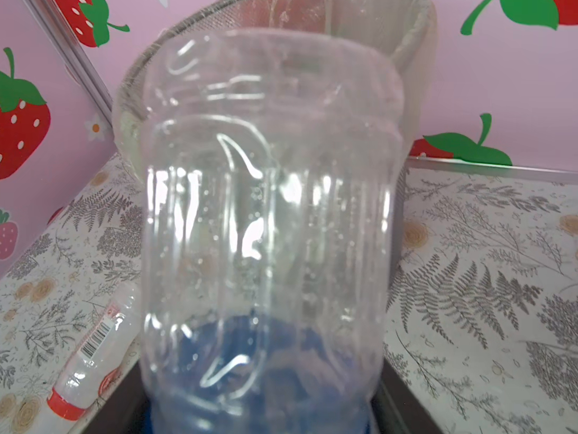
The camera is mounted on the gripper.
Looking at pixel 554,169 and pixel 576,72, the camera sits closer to pixel 576,72.
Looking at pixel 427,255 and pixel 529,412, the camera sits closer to pixel 529,412.
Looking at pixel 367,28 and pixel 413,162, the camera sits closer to pixel 367,28.
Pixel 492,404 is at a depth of 35.8cm.
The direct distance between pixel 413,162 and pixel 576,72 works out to 21.1cm.
